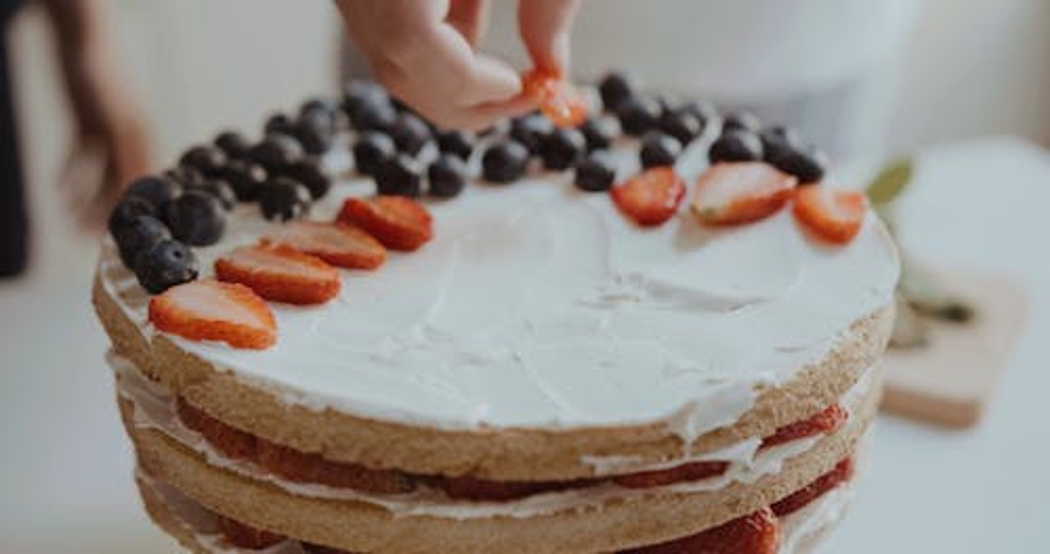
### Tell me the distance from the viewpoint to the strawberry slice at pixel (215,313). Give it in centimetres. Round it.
About 55 cm.

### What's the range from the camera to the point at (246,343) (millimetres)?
About 548 mm.

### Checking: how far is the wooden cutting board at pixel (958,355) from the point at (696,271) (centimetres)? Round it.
About 17 cm.

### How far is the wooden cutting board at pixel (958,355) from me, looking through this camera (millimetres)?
About 737 mm.

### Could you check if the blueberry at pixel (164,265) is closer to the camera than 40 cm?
No.

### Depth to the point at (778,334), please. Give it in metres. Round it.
About 0.56 m.

